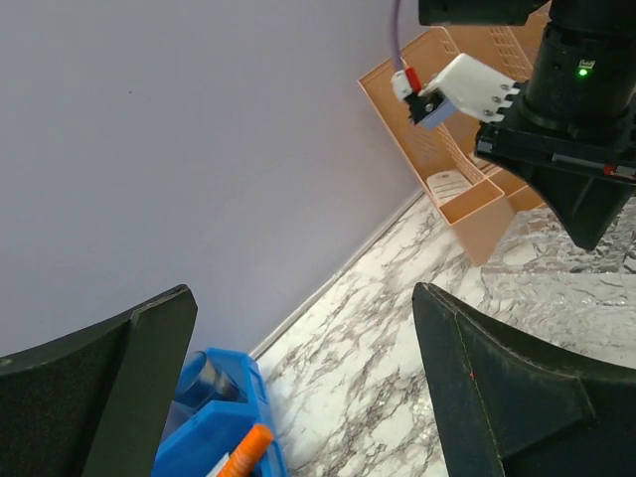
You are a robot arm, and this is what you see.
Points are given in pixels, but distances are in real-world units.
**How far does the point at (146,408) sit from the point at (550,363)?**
0.101 m

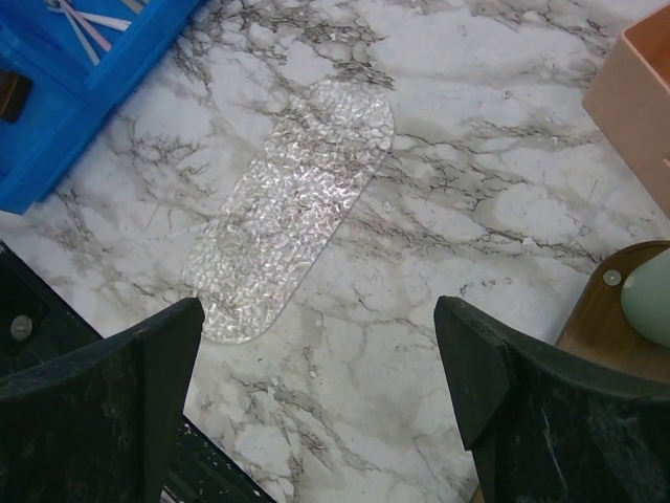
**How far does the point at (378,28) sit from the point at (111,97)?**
0.296 m

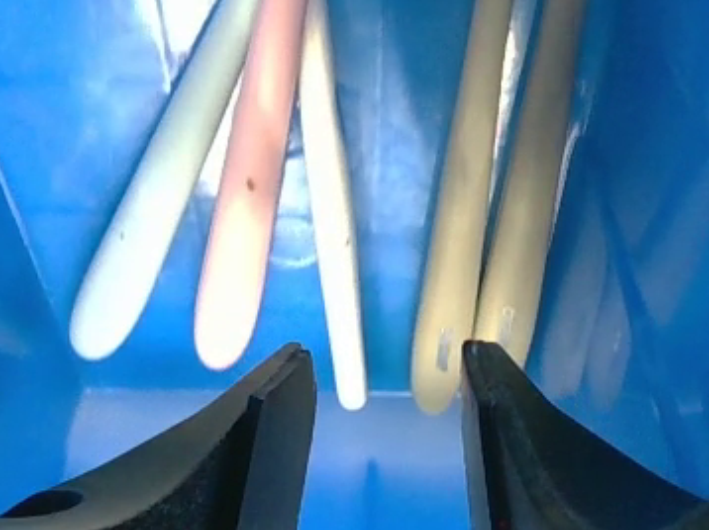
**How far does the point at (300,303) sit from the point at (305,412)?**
0.061 m

